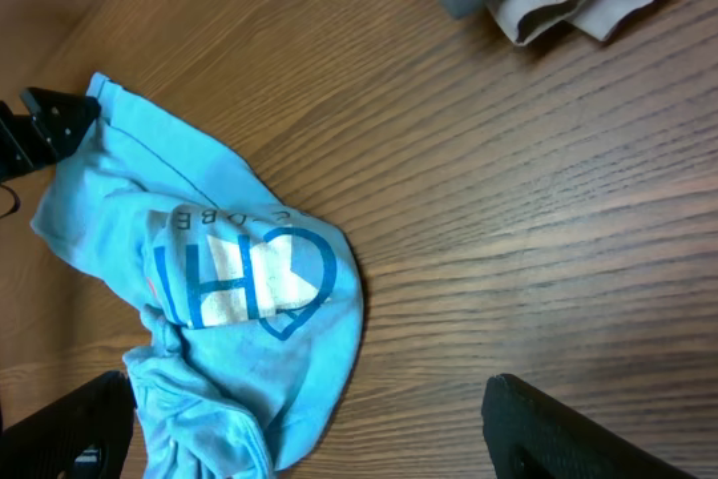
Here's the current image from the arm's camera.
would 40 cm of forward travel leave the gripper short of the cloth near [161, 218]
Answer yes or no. No.
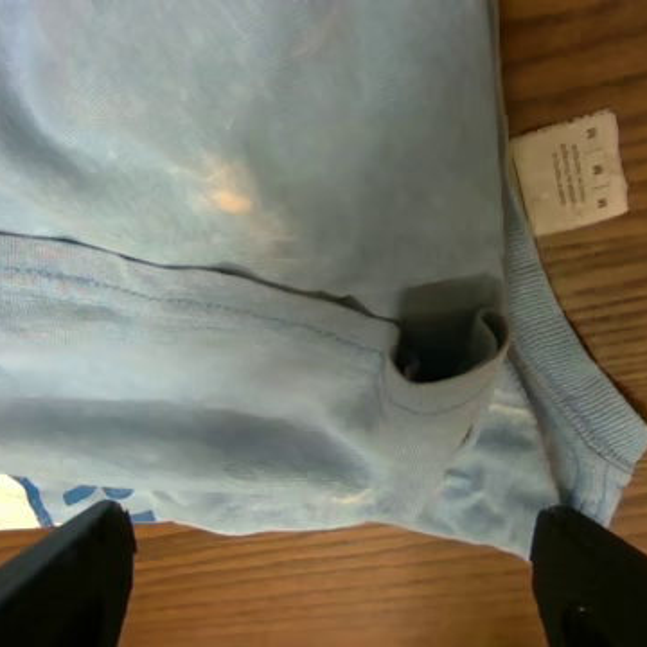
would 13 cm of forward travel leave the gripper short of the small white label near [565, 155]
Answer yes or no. No.
